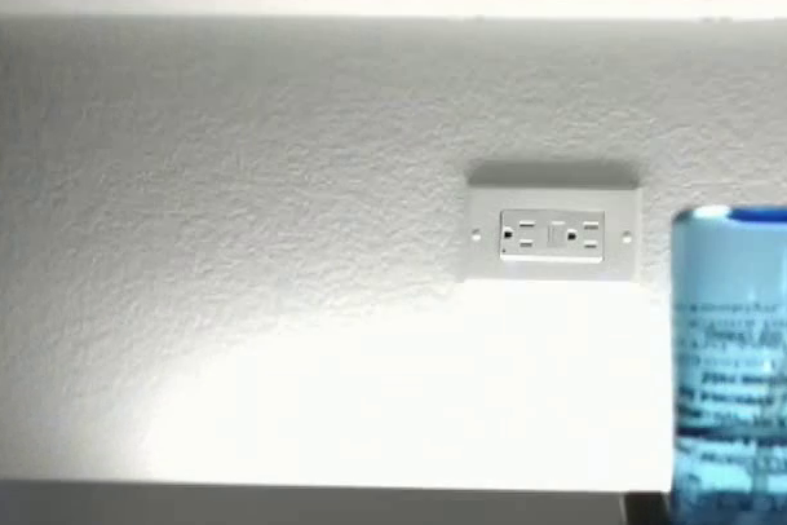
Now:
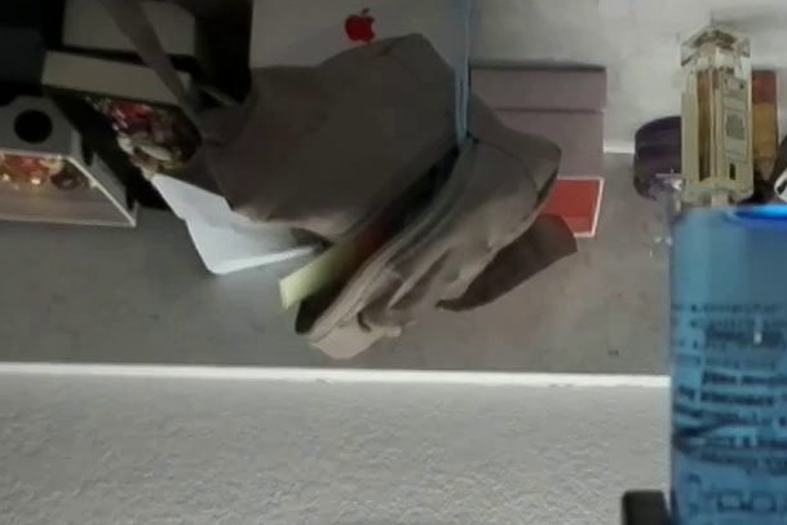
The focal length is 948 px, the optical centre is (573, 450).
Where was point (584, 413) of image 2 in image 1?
[741, 47]
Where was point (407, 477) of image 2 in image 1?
[562, 111]
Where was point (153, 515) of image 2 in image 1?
[323, 146]
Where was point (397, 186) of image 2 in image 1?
out of view
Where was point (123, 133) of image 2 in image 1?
out of view
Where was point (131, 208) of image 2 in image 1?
out of view
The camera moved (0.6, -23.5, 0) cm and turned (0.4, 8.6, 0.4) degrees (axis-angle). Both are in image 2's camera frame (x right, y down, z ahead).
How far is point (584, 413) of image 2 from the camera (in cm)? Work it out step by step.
Match in image 1: (741, 47)
Lens distortion: small
Without the rotation = (741, 47) rotated by (-0.4, -8.6, -0.4) degrees = (594, 60)
Disparity in y = 60 - 413 = -353 px
Pixels from centre = 60 - 450 = -390 px
Depth = (focal length * move down - pixels from centre * move ahead) / disparity = (948 * (-23.5) - (-390) * 0) / (-353) = (-22278 - 0) / (-353) = -22278 / (-353) = 63.1 cm
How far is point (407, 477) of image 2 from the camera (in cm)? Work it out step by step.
Match in image 1: (562, 111)
Lens distortion: small
Without the rotation = (562, 111) rotated by (-0.4, -8.6, -0.4) degrees = (416, 115)
Disparity in y = 115 - 477 = -362 px
Pixels from centre = 115 - 450 = -335 px
Depth = (focal length * move down - pixels from centre * move ahead) / disparity = (948 * (-23.5) - (-335) * 0) / (-362) = (-22278 - 0) / (-362) = -22278 / (-362) = 61.5 cm
